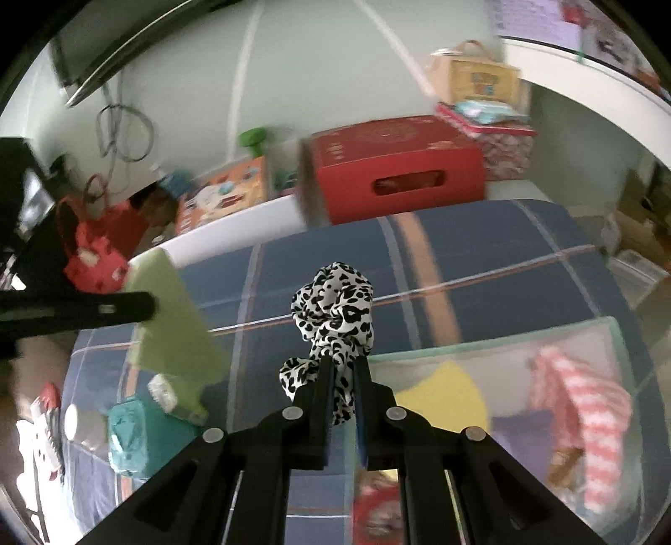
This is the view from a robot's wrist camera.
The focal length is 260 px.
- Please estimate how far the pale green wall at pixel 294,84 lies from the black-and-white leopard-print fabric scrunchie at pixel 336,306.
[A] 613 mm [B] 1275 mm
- A
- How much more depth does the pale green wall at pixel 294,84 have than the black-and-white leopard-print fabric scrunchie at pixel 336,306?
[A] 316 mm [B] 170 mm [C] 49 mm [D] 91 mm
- A
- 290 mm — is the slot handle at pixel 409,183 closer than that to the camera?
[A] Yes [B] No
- B
